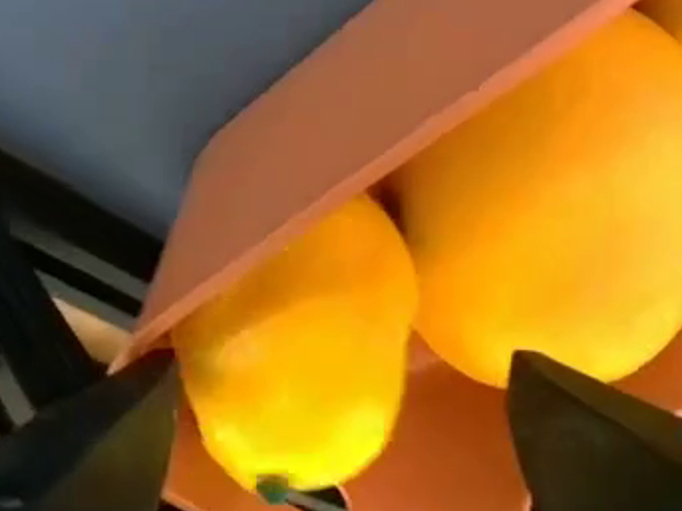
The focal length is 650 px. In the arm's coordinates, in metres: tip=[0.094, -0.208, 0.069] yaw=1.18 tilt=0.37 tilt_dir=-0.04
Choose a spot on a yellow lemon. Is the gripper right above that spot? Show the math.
Yellow lemon: at (291, 362)
Spot straight below the gripper: (321, 377)
Offset right in the image ≈ -0.006 m
Offset up in the image ≈ 0.003 m
Image right, in the arm's axes = (cos(yaw), sin(yaw)) = (cos(1.18), sin(1.18)) = (0.381, 0.925)
Image up, in the arm's axes = (-sin(yaw), cos(yaw)) = (-0.925, 0.381)
Move = offset right · image right + offset up · image up = -0.006 · (0.381, 0.925) + 0.003 · (-0.925, 0.381) = (-0.005, -0.004) m
Goal = tip + move = (0.094, -0.208) + (-0.005, -0.004) = (0.089, -0.212) m
Length of the move = √((-0.005)² + (-0.004)²) = 0.006 m
Lined up (within 0.02 m)? 0.006 < 0.02, so yes
